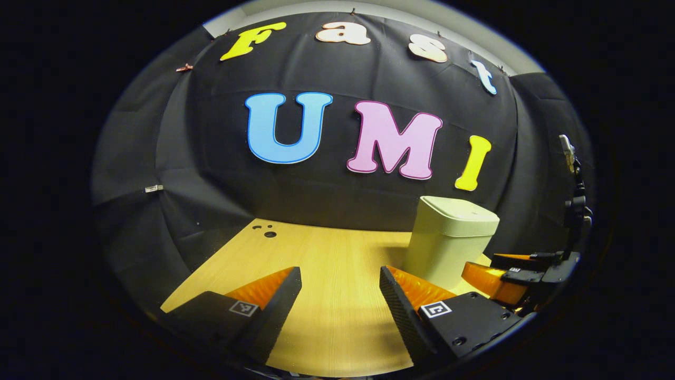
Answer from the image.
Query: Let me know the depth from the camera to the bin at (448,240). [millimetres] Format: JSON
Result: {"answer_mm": 298}
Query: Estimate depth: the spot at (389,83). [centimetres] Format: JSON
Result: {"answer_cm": 49.0}
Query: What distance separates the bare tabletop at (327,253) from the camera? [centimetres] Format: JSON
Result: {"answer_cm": 58.8}
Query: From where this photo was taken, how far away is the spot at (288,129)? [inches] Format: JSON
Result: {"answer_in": 22.2}
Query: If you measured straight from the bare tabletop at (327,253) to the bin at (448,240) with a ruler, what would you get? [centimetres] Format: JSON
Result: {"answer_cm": 42.5}
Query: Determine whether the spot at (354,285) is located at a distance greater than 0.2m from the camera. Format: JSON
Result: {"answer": true}
